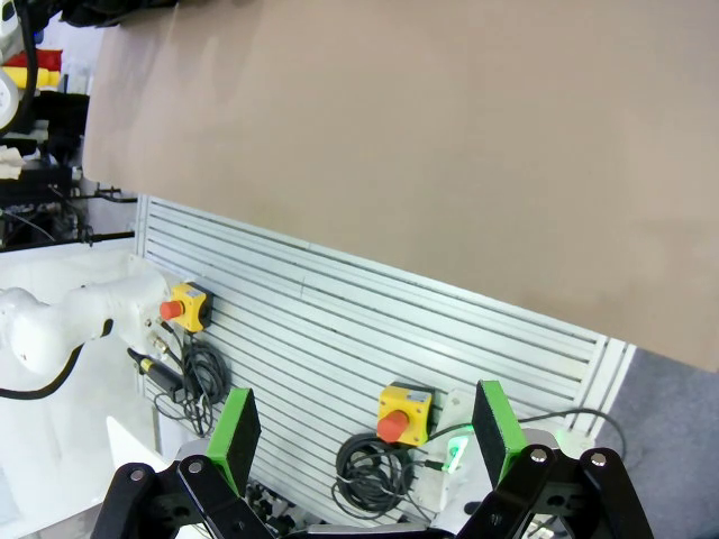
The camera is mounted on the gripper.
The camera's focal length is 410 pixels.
Query: Is the distance from the camera to the surface at 207,162 smaller than the distance from the camera to the surface at 340,66? True or false?
Result: False.
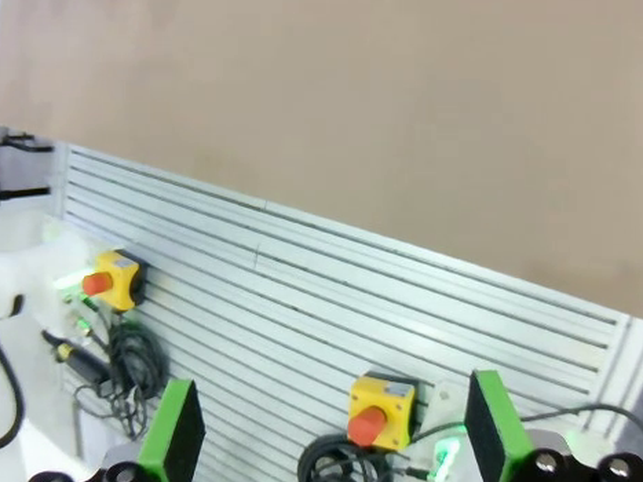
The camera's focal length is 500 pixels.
Query: Is the distance from the camera to the surface at 481,164 smaller than the distance from the camera to the surface at 145,230? True or false?
Result: True.
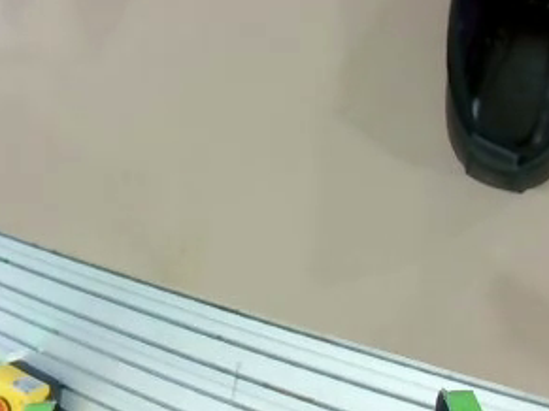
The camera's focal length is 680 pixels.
Query: Is the distance from the camera to the surface at 146,68 smaller than the distance from the camera to the surface at 425,144? True or false?
Result: False.
